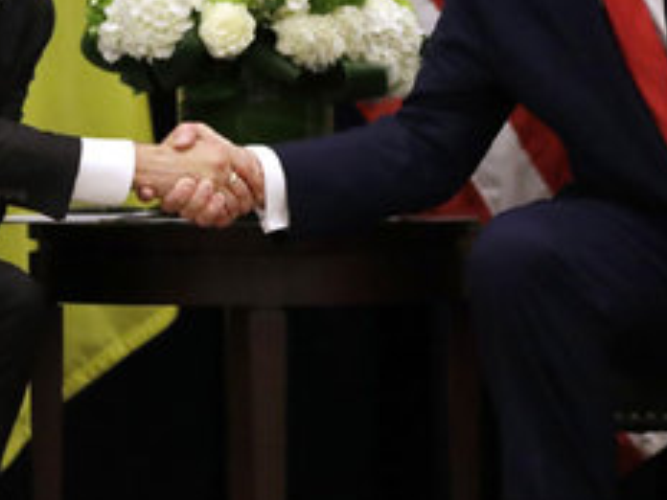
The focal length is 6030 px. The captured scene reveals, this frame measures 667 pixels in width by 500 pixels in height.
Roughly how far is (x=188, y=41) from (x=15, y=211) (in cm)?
179

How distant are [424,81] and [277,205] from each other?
400 mm

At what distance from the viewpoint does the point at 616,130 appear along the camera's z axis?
7.57 m

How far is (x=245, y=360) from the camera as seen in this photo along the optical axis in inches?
354

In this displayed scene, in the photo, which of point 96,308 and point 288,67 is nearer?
point 288,67

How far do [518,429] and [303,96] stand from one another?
3.39 ft

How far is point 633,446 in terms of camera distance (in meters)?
9.74

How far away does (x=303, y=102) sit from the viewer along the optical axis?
816 centimetres

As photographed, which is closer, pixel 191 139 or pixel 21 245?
pixel 191 139

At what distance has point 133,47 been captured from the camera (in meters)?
8.07

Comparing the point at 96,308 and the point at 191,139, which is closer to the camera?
the point at 191,139

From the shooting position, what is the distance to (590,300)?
24.1ft

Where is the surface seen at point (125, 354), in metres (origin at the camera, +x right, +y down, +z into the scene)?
(-0.33, 0.17, 9.63)

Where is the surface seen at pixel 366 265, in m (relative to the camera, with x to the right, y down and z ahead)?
(0.04, 0.02, 7.82)

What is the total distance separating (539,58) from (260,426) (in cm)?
60

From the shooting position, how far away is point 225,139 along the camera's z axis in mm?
7959

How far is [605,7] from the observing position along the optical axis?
7574mm

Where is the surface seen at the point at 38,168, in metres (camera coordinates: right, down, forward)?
(-0.37, -0.10, 7.53)

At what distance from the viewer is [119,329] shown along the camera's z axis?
962 cm

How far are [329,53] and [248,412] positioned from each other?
3.52 ft

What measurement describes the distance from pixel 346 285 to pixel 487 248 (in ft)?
1.48
